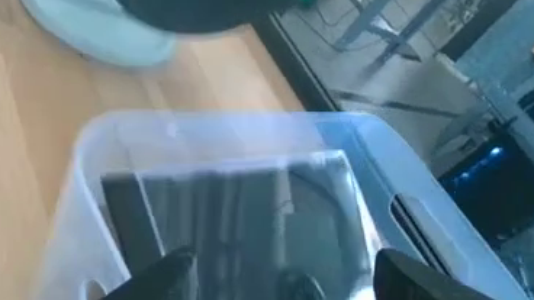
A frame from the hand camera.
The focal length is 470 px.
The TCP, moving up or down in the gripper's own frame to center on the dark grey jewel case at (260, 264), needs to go 3 cm down.
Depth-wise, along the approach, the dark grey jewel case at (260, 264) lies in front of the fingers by 6 cm.
